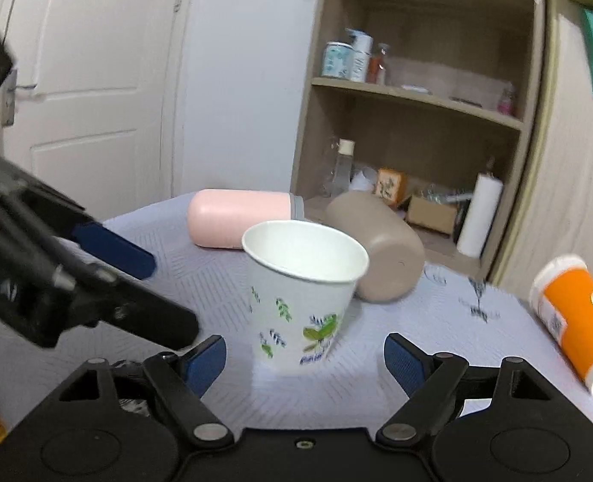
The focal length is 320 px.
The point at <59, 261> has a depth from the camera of 7 cm.
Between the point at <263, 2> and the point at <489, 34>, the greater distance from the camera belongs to the point at <263, 2>.
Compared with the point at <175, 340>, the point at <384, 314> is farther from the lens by 15 cm.
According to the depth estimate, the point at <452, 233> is 71 cm from the camera.
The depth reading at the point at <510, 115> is 63 cm.
